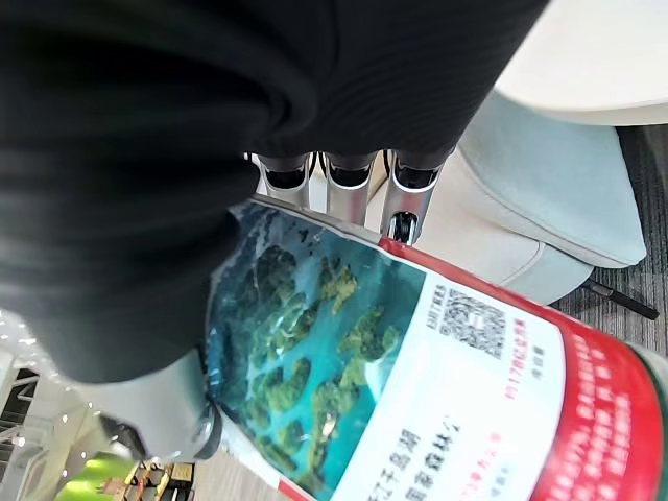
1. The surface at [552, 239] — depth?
0.44 meters
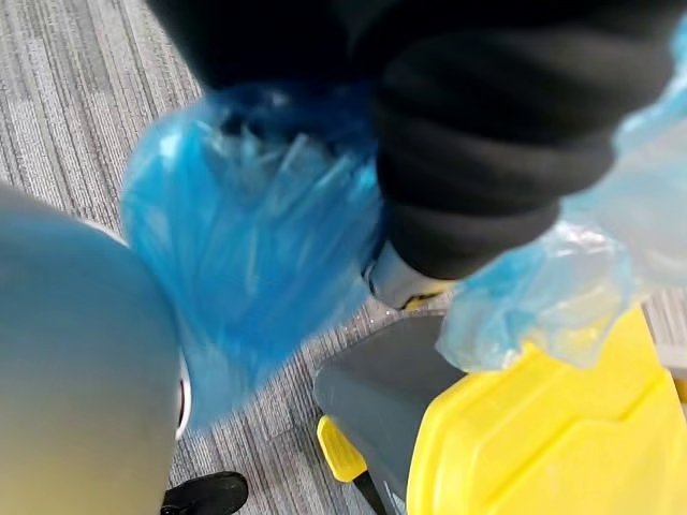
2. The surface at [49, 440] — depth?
0.07 meters
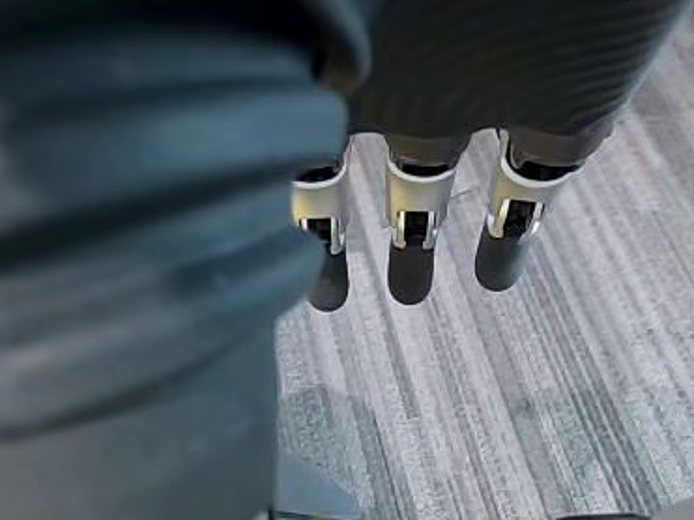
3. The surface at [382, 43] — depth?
0.07 meters
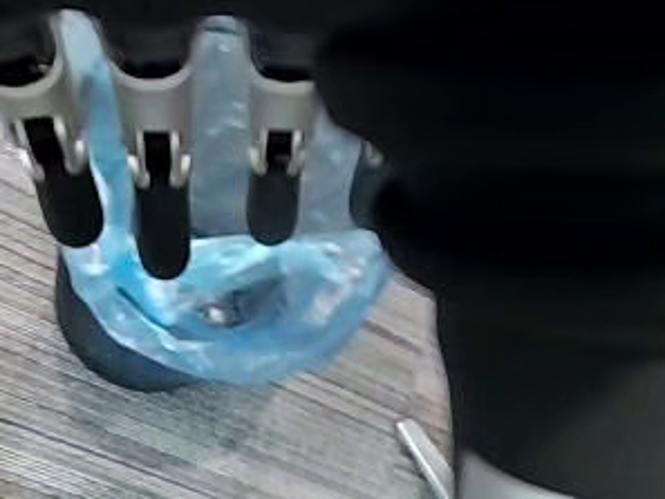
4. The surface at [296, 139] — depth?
0.16 meters
